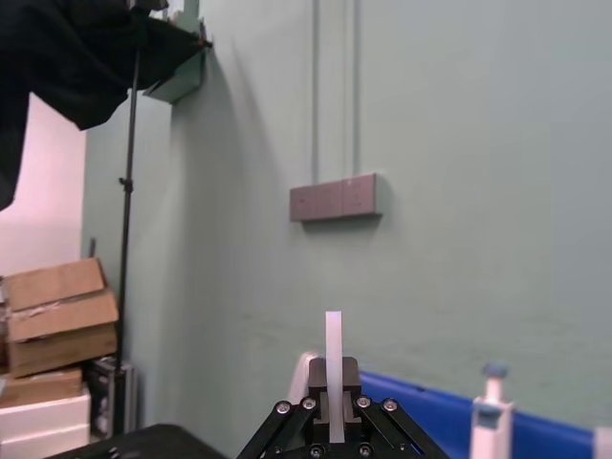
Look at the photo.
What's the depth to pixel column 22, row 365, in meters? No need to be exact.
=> 1.5 m or so.
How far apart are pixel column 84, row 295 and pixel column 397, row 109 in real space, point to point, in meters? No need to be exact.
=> Estimated: 1.6 m.
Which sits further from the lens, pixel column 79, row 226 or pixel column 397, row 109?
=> Pixel column 79, row 226 is more distant.
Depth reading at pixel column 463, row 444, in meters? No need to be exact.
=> Somewhere near 0.3 m.
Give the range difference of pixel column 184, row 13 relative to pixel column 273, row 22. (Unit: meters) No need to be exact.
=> It's 0.2 m deeper.
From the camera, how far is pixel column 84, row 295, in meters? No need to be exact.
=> It's about 1.7 m away.
